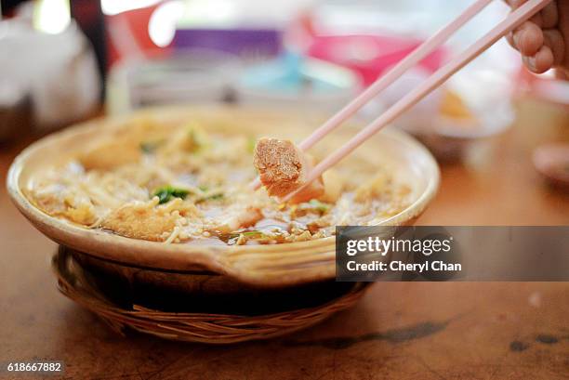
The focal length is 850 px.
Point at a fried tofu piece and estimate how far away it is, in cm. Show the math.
Pixel: (141, 221)
Edges: (103, 220), (175, 222)
Size in pixels = √((175 - 103)² + (222 - 220)²) = 72 px
True size ≈ 3.6 cm
Depth = focal length · true size / size in pixels = 850 · 3.6 / 72 = 42.5 cm
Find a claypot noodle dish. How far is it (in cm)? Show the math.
Pixel: (209, 187)
Edges: (31, 178), (410, 198)
Size in pixels = √((410 - 31)² + (198 - 178)²) = 380 px
True size ≈ 21.1 cm
Depth = focal length · true size / size in pixels = 850 · 21.1 / 380 = 47.2 cm
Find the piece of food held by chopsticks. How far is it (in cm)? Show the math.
Pixel: (285, 170)
Edges: (257, 143), (316, 198)
Size in pixels = √((316 - 257)² + (198 - 143)²) = 81 px
True size ≈ 3.9 cm
Depth = focal length · true size / size in pixels = 850 · 3.9 / 81 = 40.9 cm
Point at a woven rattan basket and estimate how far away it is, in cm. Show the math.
Pixel: (191, 321)
Edges: (60, 291), (350, 305)
Size in pixels = √((350 - 60)² + (305 - 291)²) = 290 px
True size ≈ 14.0 cm
Depth = focal length · true size / size in pixels = 850 · 14.0 / 290 = 41.0 cm
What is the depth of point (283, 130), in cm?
59.3
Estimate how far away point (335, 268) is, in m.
0.387
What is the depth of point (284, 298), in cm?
41.4
